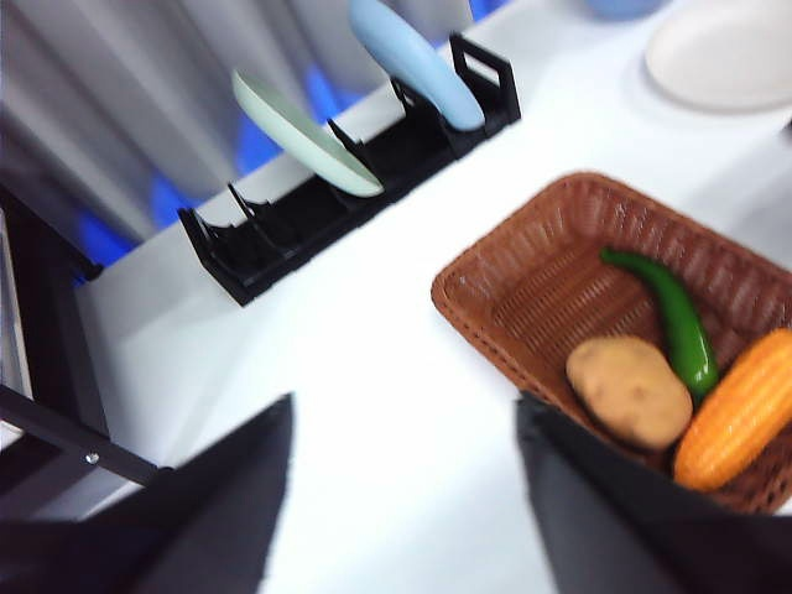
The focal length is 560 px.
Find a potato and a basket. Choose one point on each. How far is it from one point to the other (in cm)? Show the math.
Potato: at (630, 391), depth ≈ 38.2 cm
Basket: at (545, 248), depth ≈ 54.0 cm
Offset across the image ≈ 11.3 cm
Depth offset = 54.0 − 38.2 = 15.8 cm
Total distance = √(offset across the image² + depth offset²) = √(11.3² + 15.8²) = 19.4 cm
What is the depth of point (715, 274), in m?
0.440
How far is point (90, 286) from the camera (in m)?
0.774
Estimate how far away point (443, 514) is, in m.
0.449
